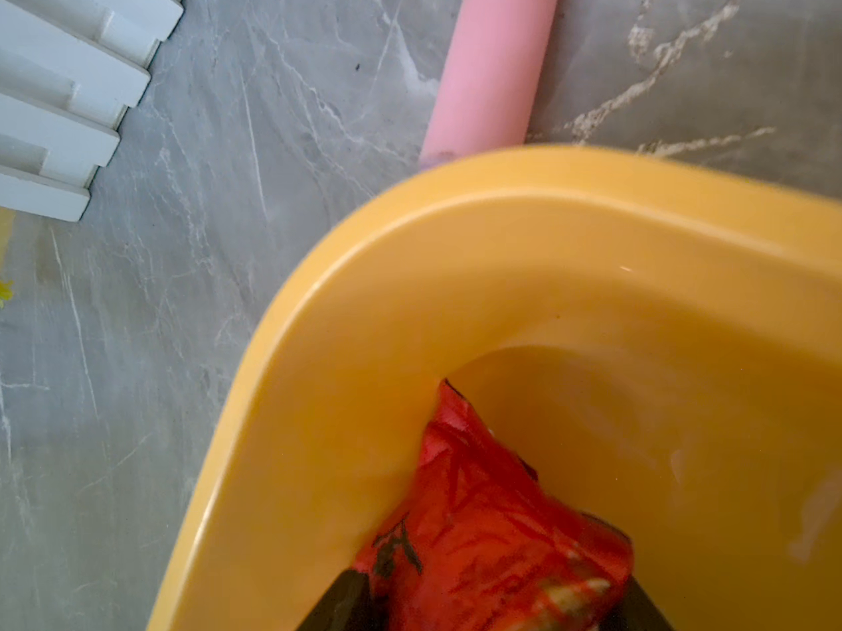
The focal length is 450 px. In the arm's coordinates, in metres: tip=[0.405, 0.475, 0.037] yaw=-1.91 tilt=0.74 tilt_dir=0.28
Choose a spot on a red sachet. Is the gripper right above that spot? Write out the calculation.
Red sachet: pixel (496, 573)
Spot straight below the gripper: (479, 594)
Error right in the image ≈ 0.010 m
Error up in the image ≈ 0.010 m
Image right, in the arm's axes = (cos(yaw), sin(yaw)) = (cos(-1.91), sin(-1.91)) = (-0.333, -0.943)
Image up, in the arm's axes = (-sin(yaw), cos(yaw)) = (0.943, -0.333)
Move = error right * image right + error up * image up = 0.010 * (-0.333, -0.943) + 0.010 * (0.943, -0.333) = (0.006, -0.013) m
Target = tip + move = (0.405, 0.475) + (0.006, -0.013) = (0.411, 0.462) m
Distance to move = sqrt(0.006^2 + (-0.013)^2) = 0.014 m
Lined up (within 0.02 m)? 0.014 < 0.02, so yes
